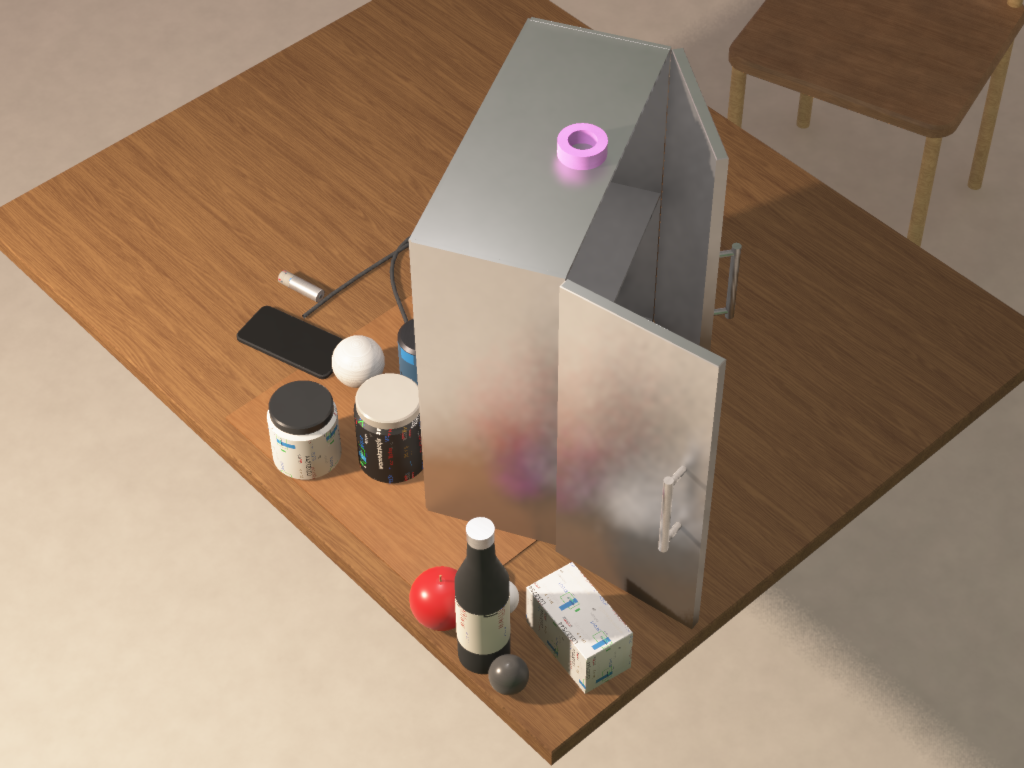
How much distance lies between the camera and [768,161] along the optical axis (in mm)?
2852

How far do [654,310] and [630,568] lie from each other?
46.3cm

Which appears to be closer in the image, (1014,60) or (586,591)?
(586,591)

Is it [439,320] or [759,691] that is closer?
[439,320]

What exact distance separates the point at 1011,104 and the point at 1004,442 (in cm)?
94.1

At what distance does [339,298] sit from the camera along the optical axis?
268.2cm

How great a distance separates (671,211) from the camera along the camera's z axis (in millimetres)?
2441

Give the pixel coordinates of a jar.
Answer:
(389, 428)

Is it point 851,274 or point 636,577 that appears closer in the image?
point 636,577

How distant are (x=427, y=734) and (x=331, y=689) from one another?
18.2 cm

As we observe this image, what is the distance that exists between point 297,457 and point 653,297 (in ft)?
1.684

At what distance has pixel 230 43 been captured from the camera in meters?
4.437

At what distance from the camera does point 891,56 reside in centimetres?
367.5

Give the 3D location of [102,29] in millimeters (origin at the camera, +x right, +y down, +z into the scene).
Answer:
(-902, -781, 4472)

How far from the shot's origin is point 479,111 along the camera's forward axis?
2.240 m

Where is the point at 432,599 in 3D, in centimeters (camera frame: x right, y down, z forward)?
(-8.9, 24.2, 228.0)

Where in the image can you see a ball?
[357, 360]

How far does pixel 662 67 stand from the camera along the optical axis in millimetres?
2292

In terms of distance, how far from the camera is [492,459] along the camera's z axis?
7.634 feet
